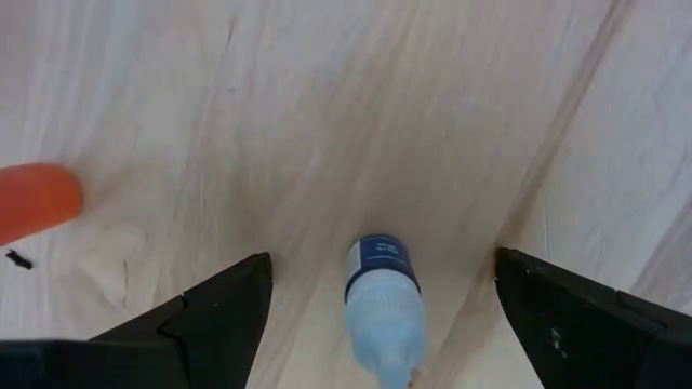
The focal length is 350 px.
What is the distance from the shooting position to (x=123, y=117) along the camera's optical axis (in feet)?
0.324

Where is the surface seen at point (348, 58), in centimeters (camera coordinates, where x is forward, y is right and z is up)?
(9.4, 0.0, 3.7)

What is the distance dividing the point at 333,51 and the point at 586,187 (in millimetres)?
83

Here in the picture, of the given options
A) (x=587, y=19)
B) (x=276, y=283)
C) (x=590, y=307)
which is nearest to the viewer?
(x=590, y=307)

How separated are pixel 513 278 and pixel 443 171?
35mm

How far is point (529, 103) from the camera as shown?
9.6 cm

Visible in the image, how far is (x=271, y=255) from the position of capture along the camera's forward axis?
108 millimetres

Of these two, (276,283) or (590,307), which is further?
(276,283)

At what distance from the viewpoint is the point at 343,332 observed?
4.69 inches

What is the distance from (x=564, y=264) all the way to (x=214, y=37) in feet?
0.406

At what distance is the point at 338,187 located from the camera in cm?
10.4

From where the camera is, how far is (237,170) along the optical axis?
103 mm

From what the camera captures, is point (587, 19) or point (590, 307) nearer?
point (590, 307)

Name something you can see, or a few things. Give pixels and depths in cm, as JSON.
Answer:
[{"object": "small blue-labelled dropper bottle", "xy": [381, 304], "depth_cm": 8.0}]

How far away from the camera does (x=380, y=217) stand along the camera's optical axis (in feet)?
0.348

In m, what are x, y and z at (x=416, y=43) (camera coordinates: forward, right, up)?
(0.092, 0.018, 0.041)

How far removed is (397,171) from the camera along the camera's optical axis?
0.335 ft

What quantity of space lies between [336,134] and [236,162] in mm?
31
